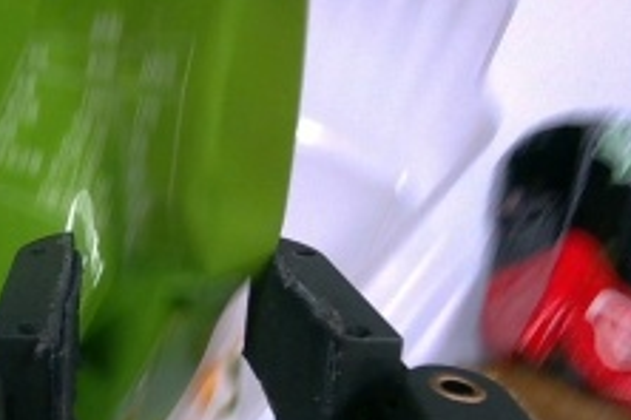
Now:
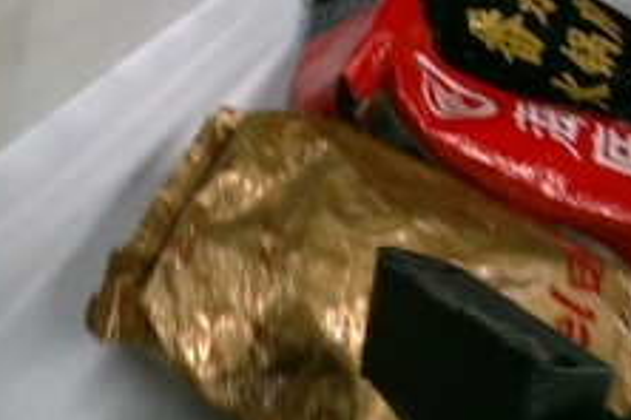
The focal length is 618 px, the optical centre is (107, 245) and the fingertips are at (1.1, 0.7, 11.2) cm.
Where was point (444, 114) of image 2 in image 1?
[619, 366]
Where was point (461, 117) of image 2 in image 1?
out of view
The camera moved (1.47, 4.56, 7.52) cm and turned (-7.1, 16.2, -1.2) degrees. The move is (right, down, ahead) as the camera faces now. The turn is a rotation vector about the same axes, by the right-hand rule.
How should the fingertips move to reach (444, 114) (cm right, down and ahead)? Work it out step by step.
In image 1: (619, 366)
Lens distortion: small
Without the rotation = (619, 366) rotated by (7.1, -16.2, 1.2) degrees = (369, 282)
Parallax in y = 282 − 114 = 168 px
Pixels from centre = 282 − 245 = 37 px
Depth = (focal length × move down − pixels from centre × move ahead) / parallax = (618 × 4.56 − 37 × 7.52) / 168 = (2818.08 − 278.24) / 168 = 2539.84 / 168 = 15.1 cm
Right of the camera = (x − centre x) × depth / focal length = (444 − 107) × 15.1 / 618 = 8.2 cm
Down from the camera = (y − centre y) × depth / focal length = (114 − 245) × 15.1 / 618 = -3.2 cm
Offset = (right, down, depth) − fingertips = (8.2, -3.2, 15.1) − (1.1, 0.7, 11.2) = (7.1, -3.9, 3.9) cm
Is that point where the fingertips would close? no
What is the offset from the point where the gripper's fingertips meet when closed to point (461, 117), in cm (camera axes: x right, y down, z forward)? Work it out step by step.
In image 1: out of view, so can't triangulate
Depth by eye ≈ 15.2 cm
Right of the camera = (x − centre x) × depth / focal length = (461 − 107) × 15.2 / 618 = 8.7 cm
Down from the camera = (y − centre y) × depth / focal length = (117 − 245) × 15.2 / 618 = -3.1 cm
Offset = (right, down, depth) − fingertips = (8.7, -3.1, 15.2) − (1.1, 0.7, 11.2) = (7.6, -3.8, 4.0) cm
Is that point where the fingertips would close? no
